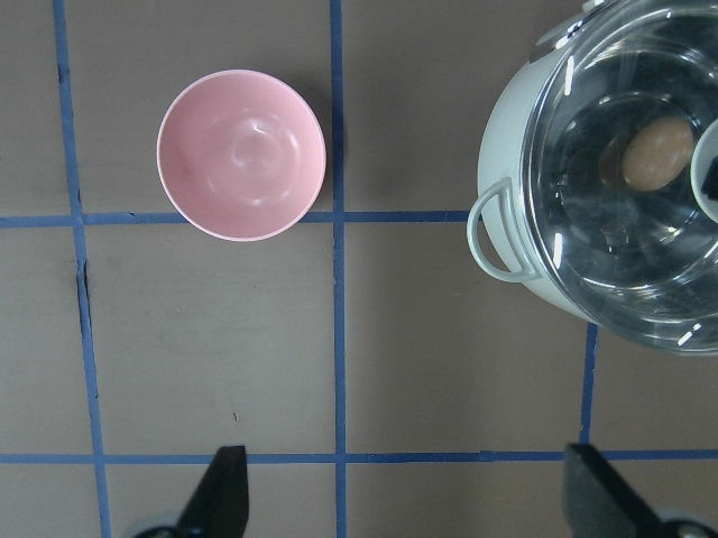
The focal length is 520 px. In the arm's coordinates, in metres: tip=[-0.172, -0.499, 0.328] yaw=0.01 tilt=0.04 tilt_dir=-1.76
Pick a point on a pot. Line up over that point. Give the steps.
Pot: at (495, 146)
Going straight down, the gripper lands at: (378, 280)
Error right in the image ≈ 0.088 m
Error up in the image ≈ 0.116 m
Image right, in the arm's axes = (cos(yaw), sin(yaw)) = (cos(0.01), sin(0.01)) = (1.000, 0.010)
Image up, in the arm's axes = (-sin(yaw), cos(yaw)) = (-0.010, 1.000)
Move = error right × image right + error up × image up = 0.088 × (1.000, 0.010) + 0.116 × (-0.010, 1.000) = (0.087, 0.117) m
Goal = tip + move = (-0.172, -0.499) + (0.087, 0.117) = (-0.085, -0.382) m
Length of the move = √(0.087² + 0.117²) = 0.146 m
Already lined up (within 0.02 m)? 0.146 ≥ 0.02, so no
